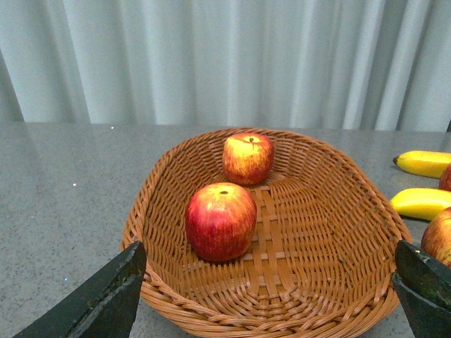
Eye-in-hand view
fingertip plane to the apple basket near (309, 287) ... 10.3 cm
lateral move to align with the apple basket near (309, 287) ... right by 5.3 cm
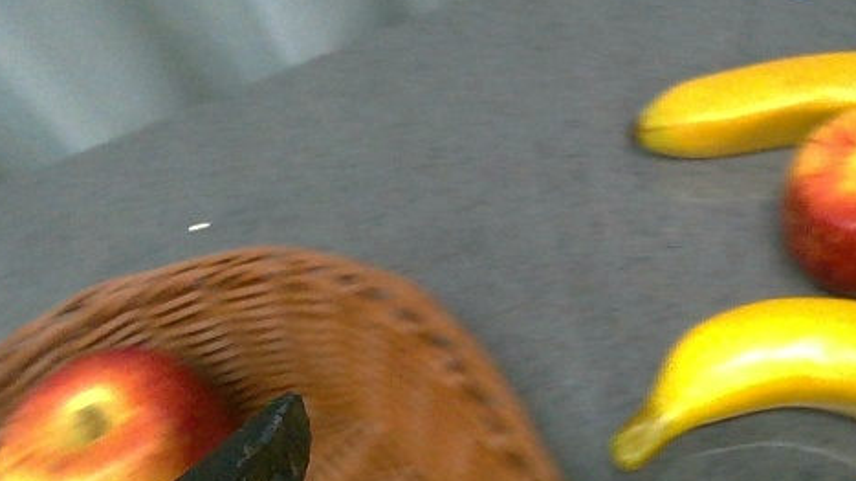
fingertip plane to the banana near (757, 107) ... 25.1 cm
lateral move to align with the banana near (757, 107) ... right by 9.6 cm
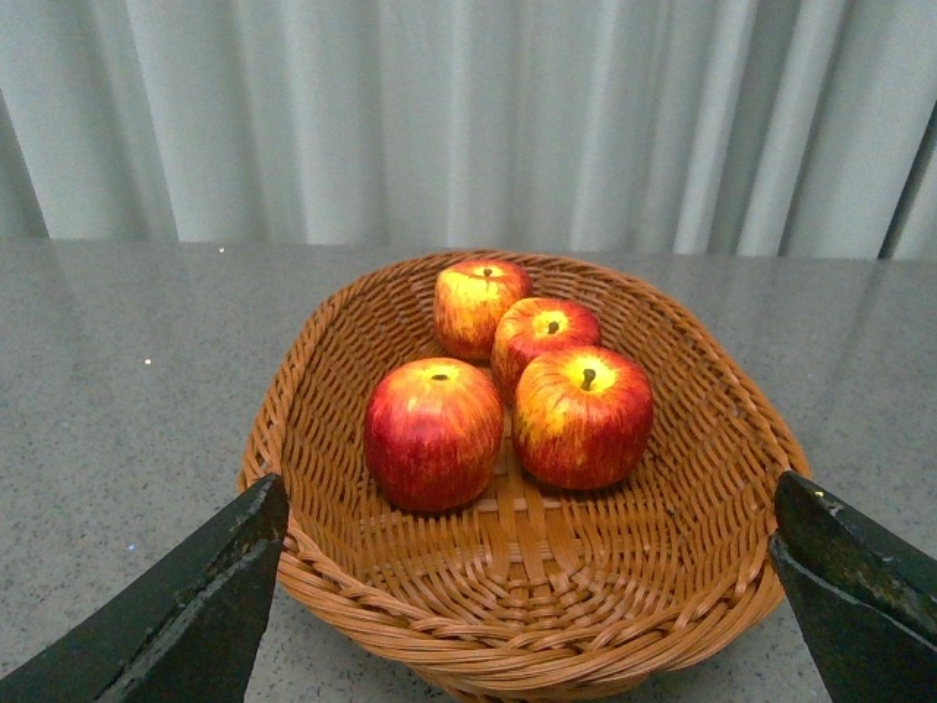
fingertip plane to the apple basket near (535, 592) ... 8.8 cm
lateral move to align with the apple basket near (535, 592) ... right by 2.0 cm
